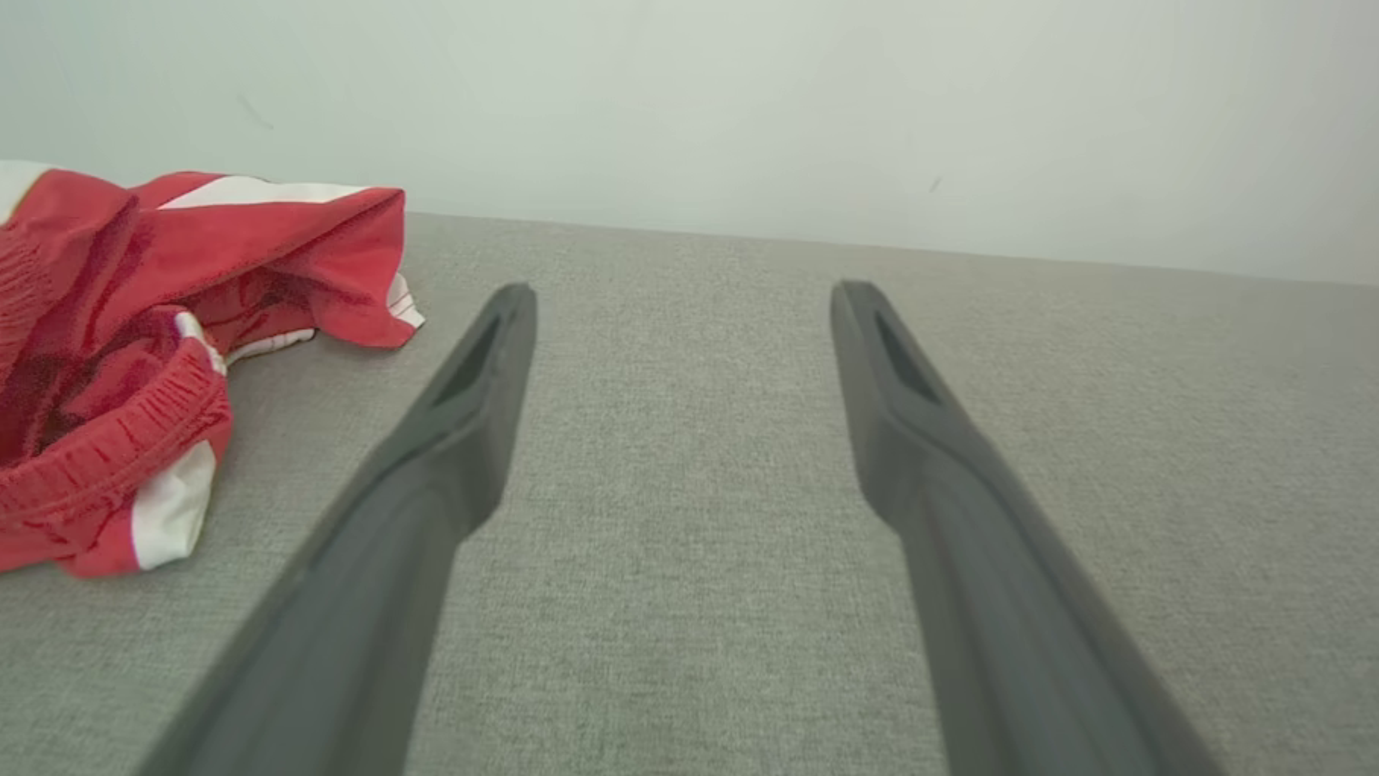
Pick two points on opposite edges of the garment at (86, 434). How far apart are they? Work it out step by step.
Real size: about 12.7 cm
Opposite edges: (86, 175), (86, 576)
Size in pixels = 576 - 175 = 401 px
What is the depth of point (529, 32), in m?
0.573
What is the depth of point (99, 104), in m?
0.583
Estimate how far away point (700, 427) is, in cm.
29.0
